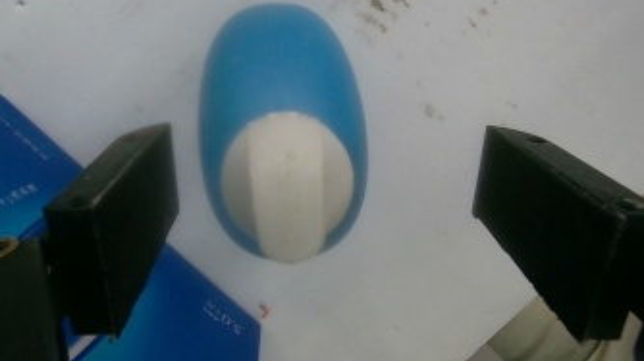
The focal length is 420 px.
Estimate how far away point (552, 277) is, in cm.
8.0
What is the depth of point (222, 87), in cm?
12.3
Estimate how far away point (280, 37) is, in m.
0.126
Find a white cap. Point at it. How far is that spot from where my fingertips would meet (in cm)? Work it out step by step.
Where the fingertips would meet: pixel (321, 163), depth ≈ 11.4 cm
White cap: pixel (286, 176), depth ≈ 9.5 cm
Ahead = object depth - fingertip depth = 9.5 - 11.4 = -1.9 cm
Right of the fingertips ≈ -0.9 cm
Down from the fingertips ≈ 0.2 cm
Total distance = √(ahead² + right² + down²) = √((-1.9)² + (-0.9)² + 0.2²) = 2.1 cm
